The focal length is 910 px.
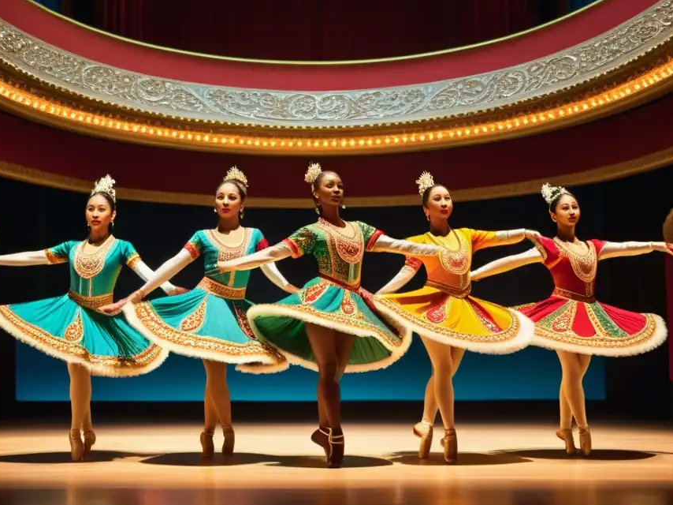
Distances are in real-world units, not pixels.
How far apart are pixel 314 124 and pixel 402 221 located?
1.44 m

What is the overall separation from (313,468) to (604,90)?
13.9ft

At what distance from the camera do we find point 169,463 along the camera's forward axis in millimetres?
4024

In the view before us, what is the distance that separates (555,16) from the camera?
9054 mm

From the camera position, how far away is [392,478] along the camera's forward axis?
3.42 metres

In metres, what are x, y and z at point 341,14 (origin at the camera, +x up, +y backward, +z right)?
(2.43, -9.31, 0.05)

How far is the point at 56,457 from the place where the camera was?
171 inches

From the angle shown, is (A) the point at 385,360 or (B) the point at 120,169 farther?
(B) the point at 120,169

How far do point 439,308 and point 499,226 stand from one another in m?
4.76

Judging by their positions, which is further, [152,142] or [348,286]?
[152,142]

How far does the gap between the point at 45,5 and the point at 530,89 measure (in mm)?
4388

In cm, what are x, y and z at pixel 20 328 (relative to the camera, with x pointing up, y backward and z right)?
(-33, -398, -138)

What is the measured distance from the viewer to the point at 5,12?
676 cm

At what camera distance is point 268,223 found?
29.2 ft

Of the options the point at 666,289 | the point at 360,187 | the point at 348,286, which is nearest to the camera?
the point at 348,286

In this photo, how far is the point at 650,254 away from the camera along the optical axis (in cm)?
735

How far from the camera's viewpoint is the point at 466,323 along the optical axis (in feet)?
12.9

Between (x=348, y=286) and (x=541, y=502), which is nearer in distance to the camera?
(x=541, y=502)

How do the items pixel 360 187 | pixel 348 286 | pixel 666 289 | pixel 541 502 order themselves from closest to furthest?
pixel 541 502 → pixel 348 286 → pixel 666 289 → pixel 360 187

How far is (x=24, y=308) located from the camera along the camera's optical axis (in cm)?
411

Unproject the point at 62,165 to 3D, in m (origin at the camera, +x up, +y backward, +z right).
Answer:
(0.71, -7.45, -2.24)

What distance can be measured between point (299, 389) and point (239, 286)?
475 centimetres

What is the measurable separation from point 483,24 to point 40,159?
4.48m
